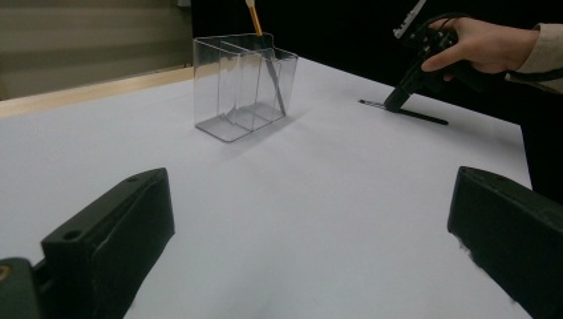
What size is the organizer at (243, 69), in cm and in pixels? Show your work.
Actual size ≈ 12.7 cm
Edge pixels: (245, 35), (245, 134)
Apparent size = 134 − 35 = 99 px
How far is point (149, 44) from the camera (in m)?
1.56
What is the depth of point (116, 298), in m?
0.07
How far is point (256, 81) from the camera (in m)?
0.31
